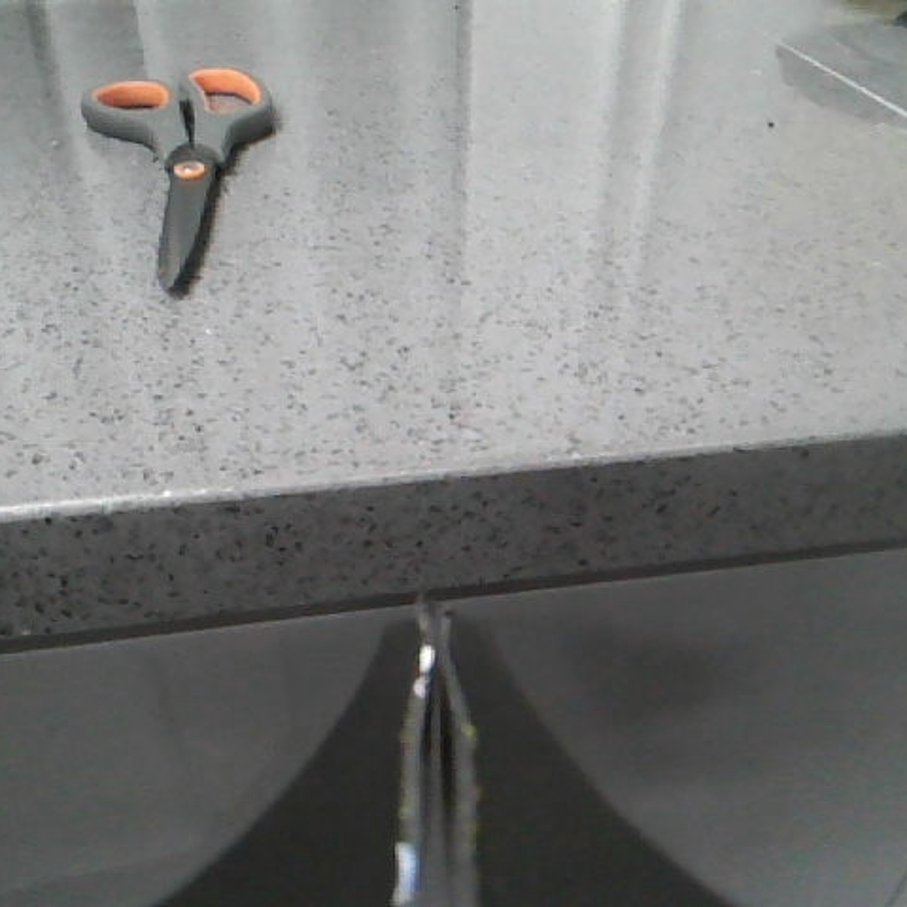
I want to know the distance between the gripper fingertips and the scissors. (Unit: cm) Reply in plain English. Distance is 32.7 cm.
